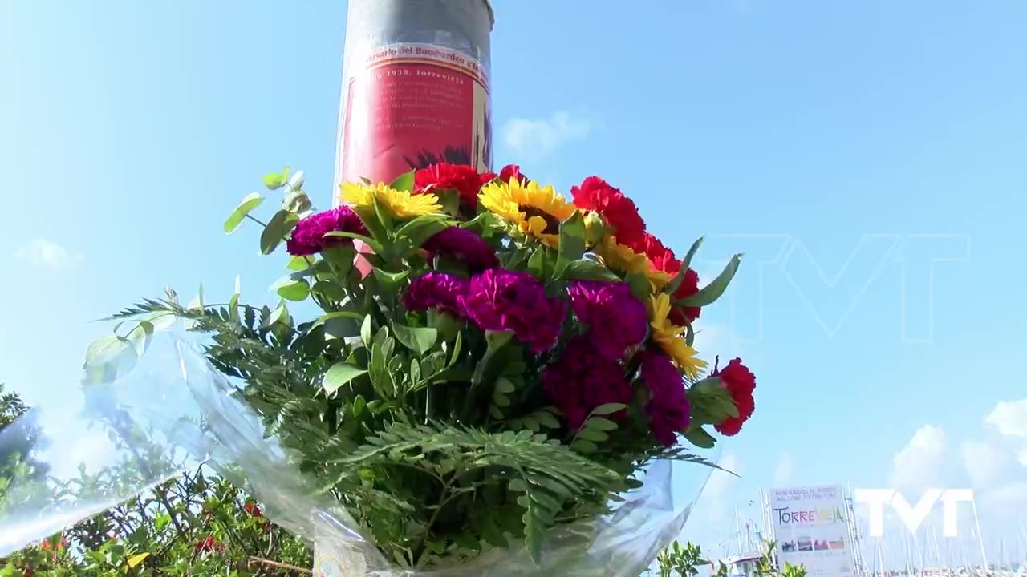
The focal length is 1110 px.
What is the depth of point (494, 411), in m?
0.700
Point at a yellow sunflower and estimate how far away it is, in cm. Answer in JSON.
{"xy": [528, 207], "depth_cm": 75.8}
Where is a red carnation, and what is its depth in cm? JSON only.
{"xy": [671, 269], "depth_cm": 77.6}
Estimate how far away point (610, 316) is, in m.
0.691
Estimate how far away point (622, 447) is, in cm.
72.5
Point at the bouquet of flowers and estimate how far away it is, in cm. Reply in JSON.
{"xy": [472, 358], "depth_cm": 71.6}
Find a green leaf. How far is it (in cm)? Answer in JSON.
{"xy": [712, 287], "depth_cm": 78.1}
